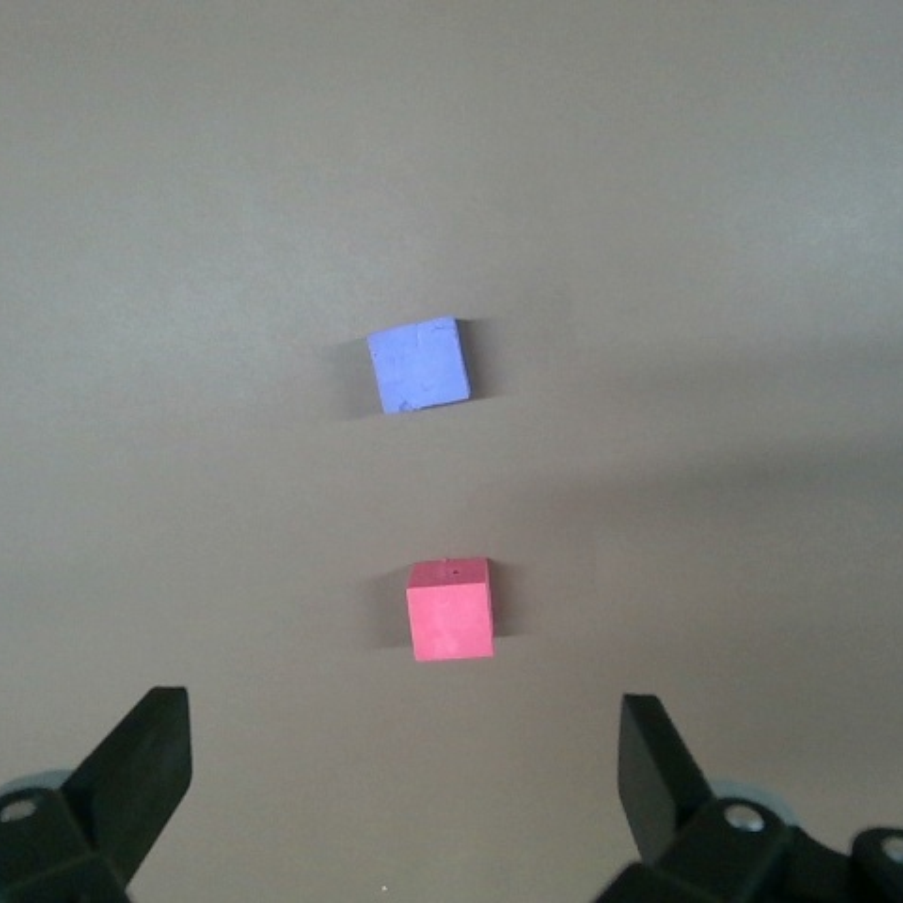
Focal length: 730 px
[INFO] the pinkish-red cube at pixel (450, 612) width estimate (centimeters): 6.4
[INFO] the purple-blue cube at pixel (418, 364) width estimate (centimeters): 6.5
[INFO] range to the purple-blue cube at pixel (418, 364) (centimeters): 51.4
